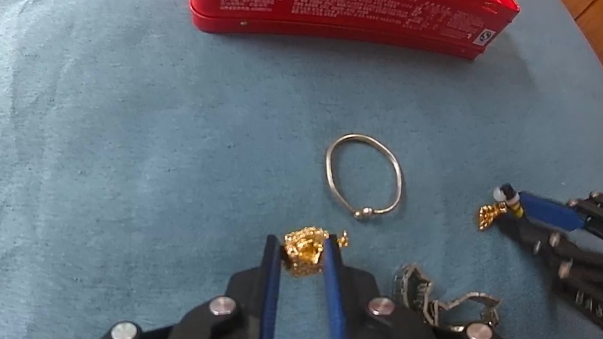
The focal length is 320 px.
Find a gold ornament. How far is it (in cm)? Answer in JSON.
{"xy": [304, 245], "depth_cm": 12.7}
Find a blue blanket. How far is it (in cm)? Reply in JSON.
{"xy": [85, 161], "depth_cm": 14.0}
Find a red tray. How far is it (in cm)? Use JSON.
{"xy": [446, 2], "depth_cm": 18.8}
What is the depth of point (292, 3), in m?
0.18
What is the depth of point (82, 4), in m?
0.17
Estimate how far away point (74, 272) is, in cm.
12.0
